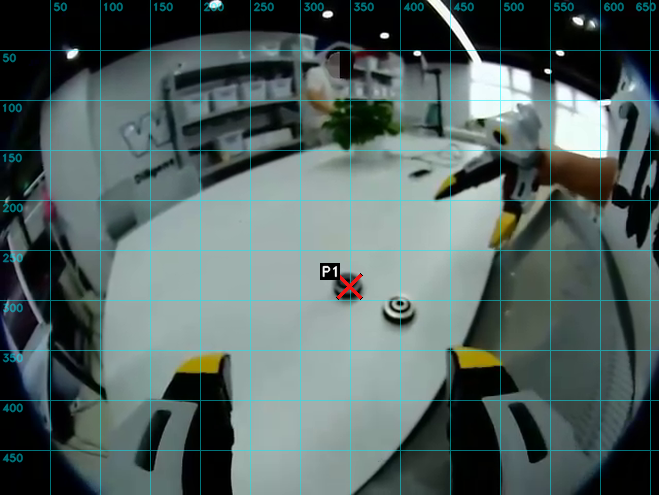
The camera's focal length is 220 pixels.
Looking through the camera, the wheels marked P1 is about 311 millimetres away.
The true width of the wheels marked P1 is 40 millimetres.
